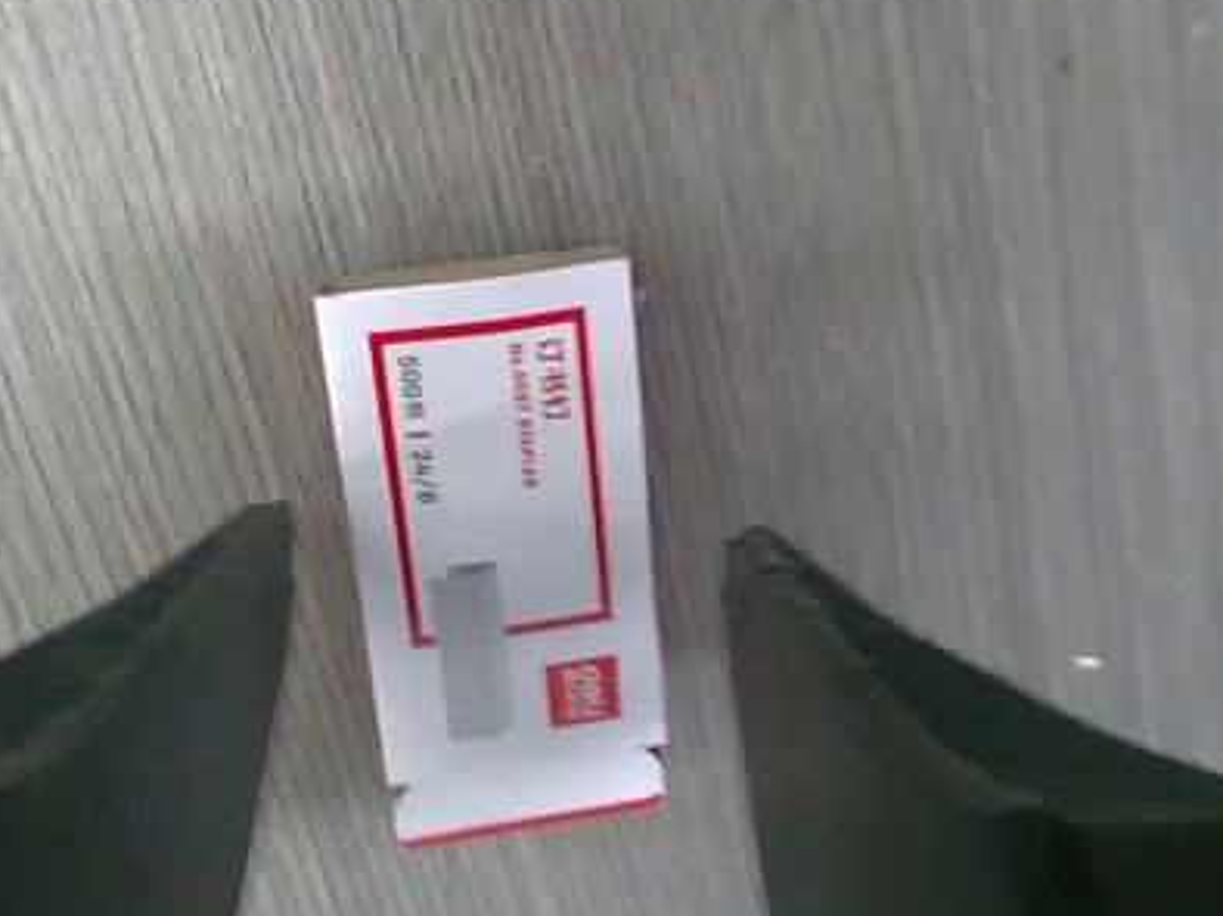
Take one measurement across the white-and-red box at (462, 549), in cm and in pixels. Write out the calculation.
True size ≈ 3.7 cm
Endpoints: (358, 566), (646, 522)
Size in the image = √((646 − 358)² + (566 − 522)²) = 291 px
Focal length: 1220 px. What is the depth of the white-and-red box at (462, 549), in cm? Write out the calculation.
Depth = focal length × true size / size in the image = 1220 × 3.7 / 291 = 15.5 cm
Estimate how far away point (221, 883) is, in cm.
12.1
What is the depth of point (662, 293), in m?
0.16
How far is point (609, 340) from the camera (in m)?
0.15
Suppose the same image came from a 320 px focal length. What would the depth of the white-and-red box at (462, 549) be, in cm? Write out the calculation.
Depth = focal length × true size / size in the image = 320 × 3.7 / 291 = 4.1 cm
